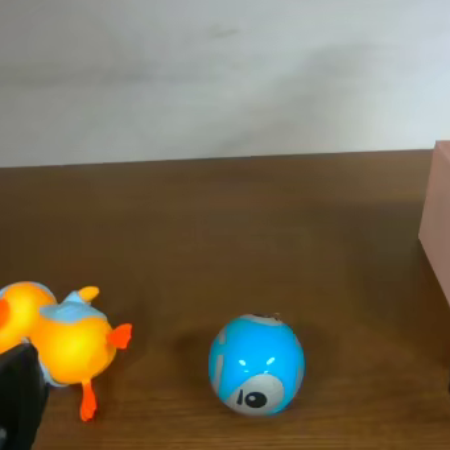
### If this photo were flipped left to right, would the orange toy appear to the right or left of the ball?
right

### Scanning the image from right to left, is the ball passed before the orange toy?
yes

